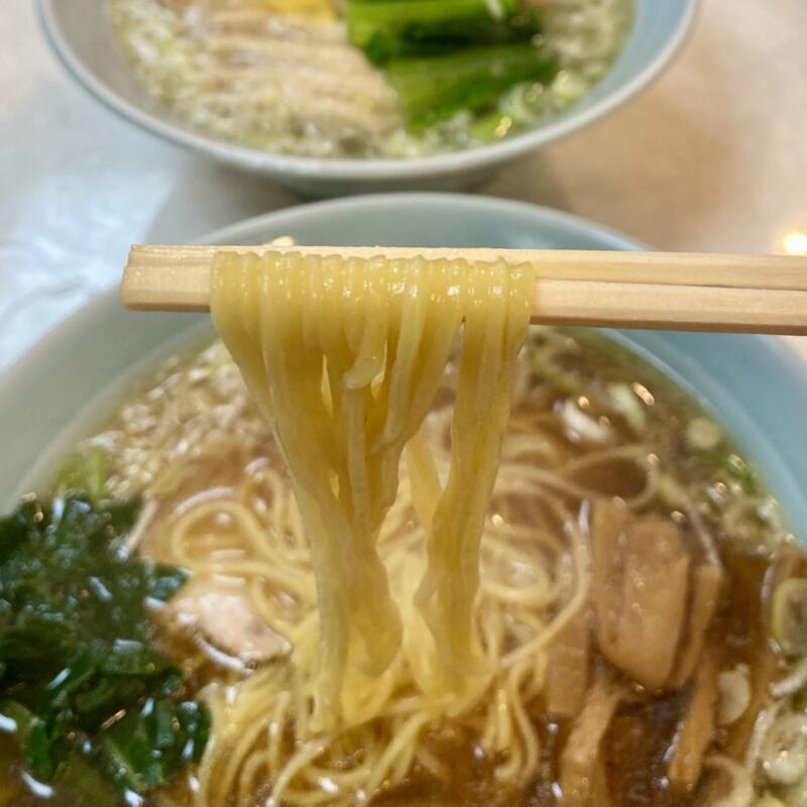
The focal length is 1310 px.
the green leafy vegetable @ (x=466, y=79) observed depth (centimetres) = 40.9
the surface at (x=716, y=672) z-depth (centimetres) = 30.9
d(the green leafy vegetable @ (x=466, y=79), the surface at (x=174, y=522)) (centimetres) = 17.0
lens-to-surface at (x=445, y=539) distance (centimetres) = 28.3
spatial distance the surface at (x=445, y=539) to the surface at (x=716, y=672) (centimetres) = 7.8
distance camera to the surface at (x=174, y=522) (centimetres) = 33.7
estimated depth of the surface at (x=633, y=444) (centimetres) = 34.3
